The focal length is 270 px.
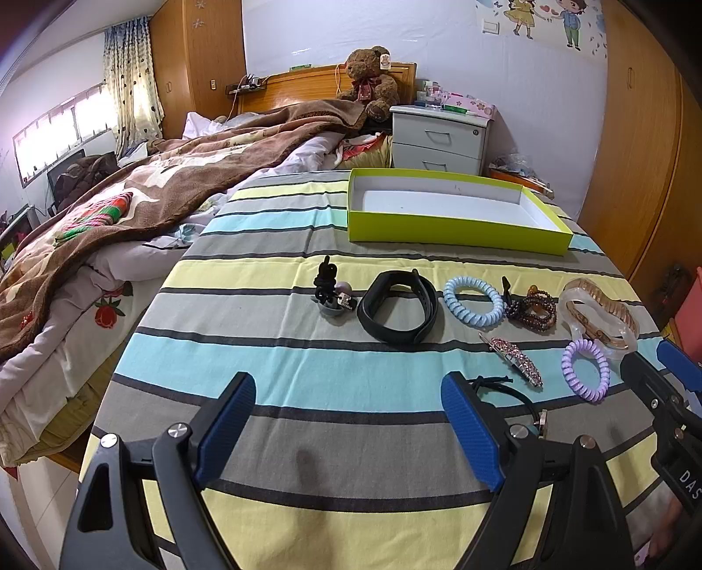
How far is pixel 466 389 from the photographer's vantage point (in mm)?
96

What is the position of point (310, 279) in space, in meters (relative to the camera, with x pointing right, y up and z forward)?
(-0.031, 0.019, 0.230)

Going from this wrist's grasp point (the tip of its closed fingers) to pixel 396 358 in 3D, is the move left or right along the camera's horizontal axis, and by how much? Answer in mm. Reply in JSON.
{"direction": "right", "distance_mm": 33}

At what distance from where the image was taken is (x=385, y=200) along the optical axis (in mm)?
339

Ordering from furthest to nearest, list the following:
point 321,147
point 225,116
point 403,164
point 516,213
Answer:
point 225,116 > point 403,164 > point 321,147 > point 516,213

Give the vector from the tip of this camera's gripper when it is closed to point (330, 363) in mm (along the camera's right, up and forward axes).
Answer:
(-10, -5, 41)

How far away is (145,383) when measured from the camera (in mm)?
155

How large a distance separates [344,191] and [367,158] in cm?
73.6

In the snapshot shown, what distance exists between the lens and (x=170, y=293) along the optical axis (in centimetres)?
22.6

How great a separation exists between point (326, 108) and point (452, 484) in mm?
1307

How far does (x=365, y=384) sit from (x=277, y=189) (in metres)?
0.348

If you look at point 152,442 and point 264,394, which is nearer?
point 152,442

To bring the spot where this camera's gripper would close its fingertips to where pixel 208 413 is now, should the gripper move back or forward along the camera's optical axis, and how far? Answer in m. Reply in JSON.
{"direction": "back", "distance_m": 0.051}

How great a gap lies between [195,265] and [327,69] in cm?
171.7

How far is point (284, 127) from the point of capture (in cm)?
95.6

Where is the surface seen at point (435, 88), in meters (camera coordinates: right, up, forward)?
(0.469, 1.124, 1.037)

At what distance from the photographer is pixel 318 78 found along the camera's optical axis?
1290 millimetres

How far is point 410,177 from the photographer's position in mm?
355

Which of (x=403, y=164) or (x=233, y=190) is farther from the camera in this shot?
(x=403, y=164)

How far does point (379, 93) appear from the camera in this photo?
0.949 meters

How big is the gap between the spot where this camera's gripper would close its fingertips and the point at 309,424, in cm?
4.3

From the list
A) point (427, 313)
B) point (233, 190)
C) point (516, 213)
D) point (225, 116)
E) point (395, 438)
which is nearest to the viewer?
point (395, 438)

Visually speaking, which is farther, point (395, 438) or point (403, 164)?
point (403, 164)

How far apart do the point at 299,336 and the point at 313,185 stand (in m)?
0.295

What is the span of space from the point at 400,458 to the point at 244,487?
8.7 centimetres

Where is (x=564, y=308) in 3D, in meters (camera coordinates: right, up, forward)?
(0.183, -0.006, 0.174)

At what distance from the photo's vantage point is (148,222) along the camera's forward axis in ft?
1.529
